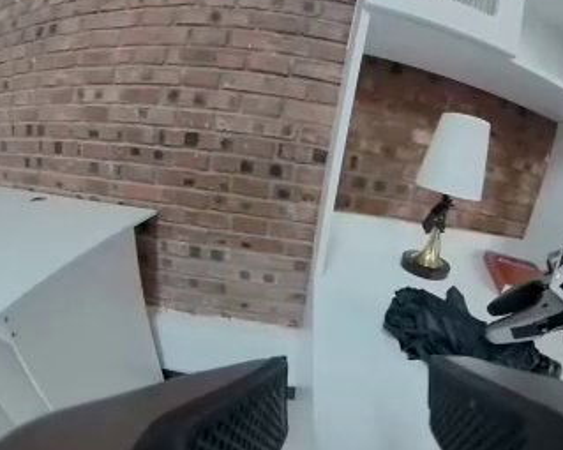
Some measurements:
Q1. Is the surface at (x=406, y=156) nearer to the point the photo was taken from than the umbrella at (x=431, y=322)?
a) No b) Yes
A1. a

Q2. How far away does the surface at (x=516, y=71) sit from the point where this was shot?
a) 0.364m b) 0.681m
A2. a

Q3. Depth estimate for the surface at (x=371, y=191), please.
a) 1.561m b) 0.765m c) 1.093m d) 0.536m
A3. b

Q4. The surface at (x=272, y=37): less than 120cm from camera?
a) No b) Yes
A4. b

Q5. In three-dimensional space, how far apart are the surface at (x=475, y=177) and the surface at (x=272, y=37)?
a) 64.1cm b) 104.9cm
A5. a

